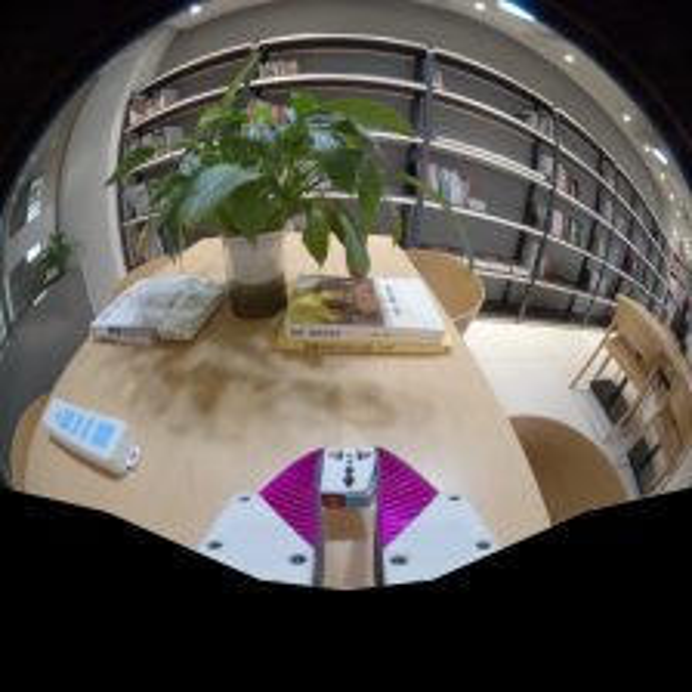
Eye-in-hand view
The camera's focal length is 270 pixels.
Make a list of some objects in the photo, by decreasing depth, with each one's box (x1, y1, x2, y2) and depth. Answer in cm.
1. wooden chair: [405, 250, 485, 334], 71.1 cm
2. wooden chair: [111, 256, 170, 300], 68.9 cm
3. book: [90, 275, 229, 343], 36.3 cm
4. book: [284, 275, 445, 343], 35.9 cm
5. book: [275, 324, 454, 355], 34.3 cm

